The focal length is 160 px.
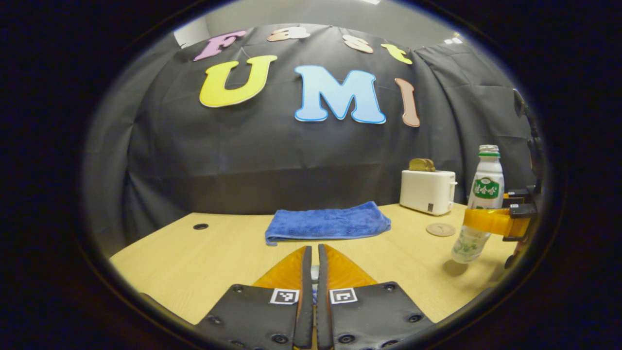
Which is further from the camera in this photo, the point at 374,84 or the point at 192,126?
the point at 374,84

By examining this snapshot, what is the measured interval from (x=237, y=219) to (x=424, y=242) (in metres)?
0.622

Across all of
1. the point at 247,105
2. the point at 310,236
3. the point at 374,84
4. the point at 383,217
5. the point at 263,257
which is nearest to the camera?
the point at 263,257

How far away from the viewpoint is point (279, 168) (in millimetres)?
549

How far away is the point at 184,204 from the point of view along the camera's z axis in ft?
1.756

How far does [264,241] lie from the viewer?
36.8 centimetres

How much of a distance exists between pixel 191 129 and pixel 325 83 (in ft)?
1.982

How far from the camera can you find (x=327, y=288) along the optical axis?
0.064 meters

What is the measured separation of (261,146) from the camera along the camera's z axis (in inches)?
20.90

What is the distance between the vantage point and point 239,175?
1.755ft

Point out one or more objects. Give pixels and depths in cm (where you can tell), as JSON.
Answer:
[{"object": "wooden table", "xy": [204, 257], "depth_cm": 25.0}, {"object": "round coaster", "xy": [440, 229]}, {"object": "bottle", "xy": [479, 194]}, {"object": "teapot lid", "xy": [315, 273], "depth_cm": 8.4}, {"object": "folded blue towel", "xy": [328, 222], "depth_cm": 42.7}]

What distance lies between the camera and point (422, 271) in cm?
18.3

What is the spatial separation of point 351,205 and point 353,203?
14mm

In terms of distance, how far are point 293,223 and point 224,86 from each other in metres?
0.684

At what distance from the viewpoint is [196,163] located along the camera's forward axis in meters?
0.499

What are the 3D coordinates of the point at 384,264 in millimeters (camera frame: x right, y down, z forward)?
(144, 192, 240)

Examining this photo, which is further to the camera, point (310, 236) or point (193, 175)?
point (193, 175)

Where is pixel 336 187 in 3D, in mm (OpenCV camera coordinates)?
(96, 35, 589)
